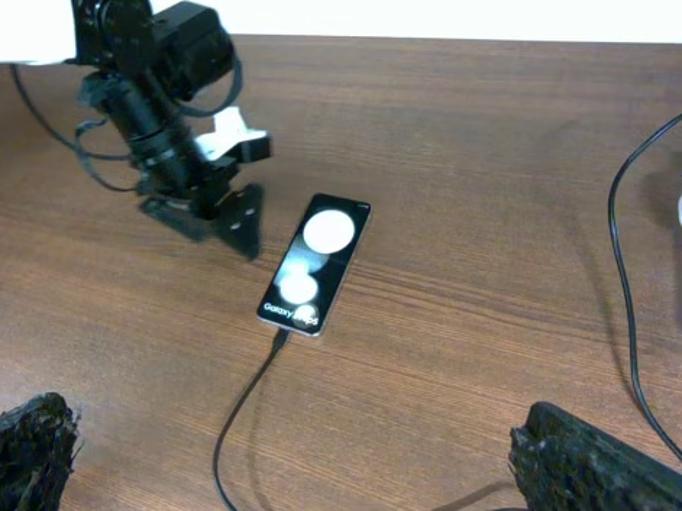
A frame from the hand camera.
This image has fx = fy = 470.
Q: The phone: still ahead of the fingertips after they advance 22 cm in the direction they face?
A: Yes
